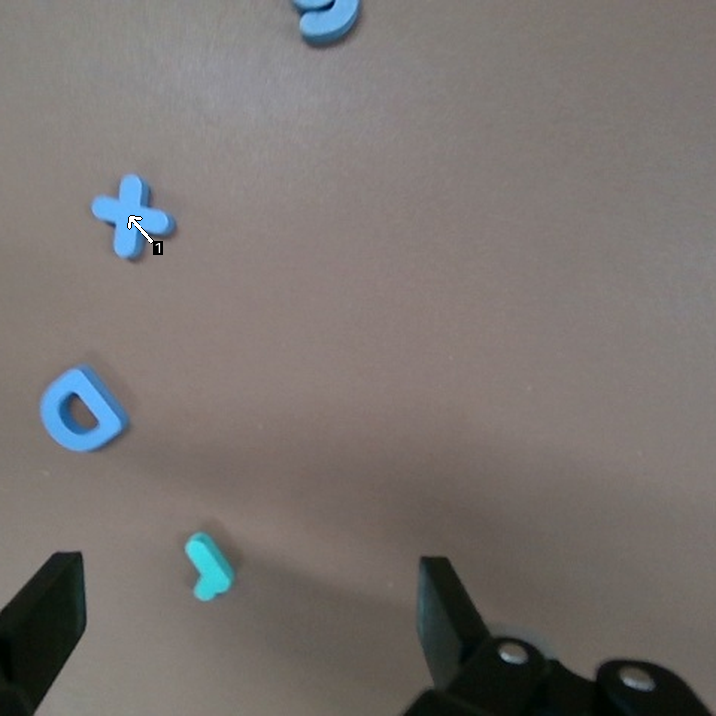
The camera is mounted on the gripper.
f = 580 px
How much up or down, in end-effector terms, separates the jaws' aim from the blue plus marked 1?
Up: 10.7cm
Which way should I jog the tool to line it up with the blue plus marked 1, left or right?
Left
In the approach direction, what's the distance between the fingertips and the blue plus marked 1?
Around 6.7cm
